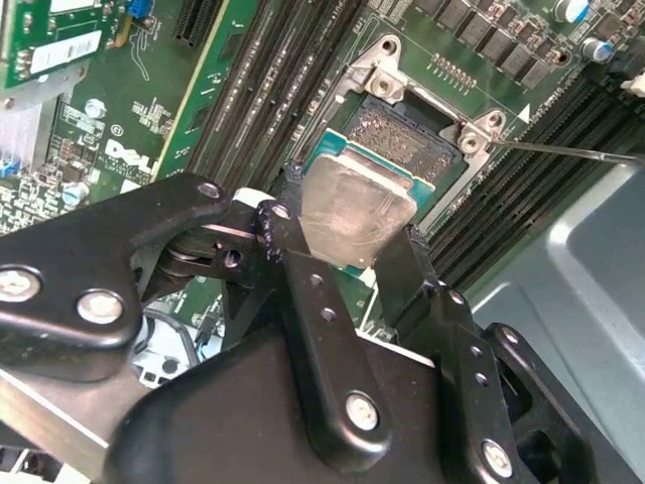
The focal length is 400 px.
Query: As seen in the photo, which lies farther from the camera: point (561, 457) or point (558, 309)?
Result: Point (558, 309)
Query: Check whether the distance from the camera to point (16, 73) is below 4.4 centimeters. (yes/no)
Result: No
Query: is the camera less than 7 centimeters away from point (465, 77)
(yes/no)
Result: No
